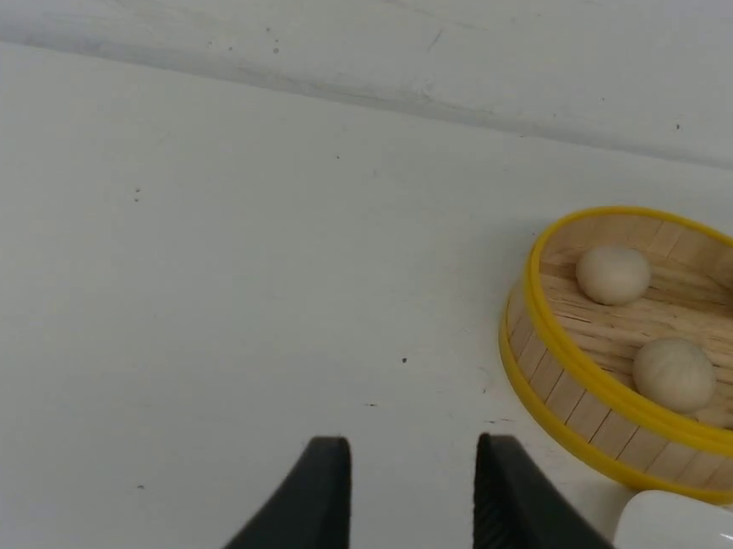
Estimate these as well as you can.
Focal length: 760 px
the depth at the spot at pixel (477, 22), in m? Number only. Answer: 0.69
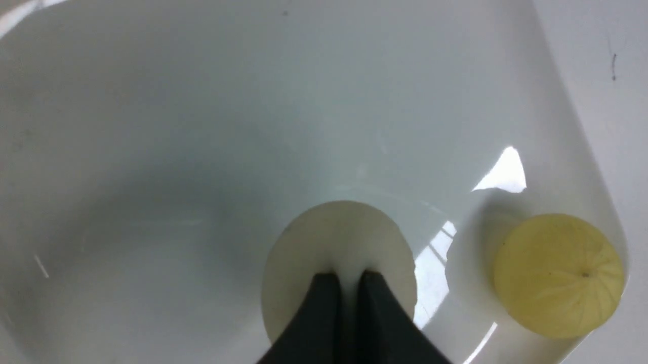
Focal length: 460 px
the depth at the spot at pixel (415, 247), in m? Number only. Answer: 0.19
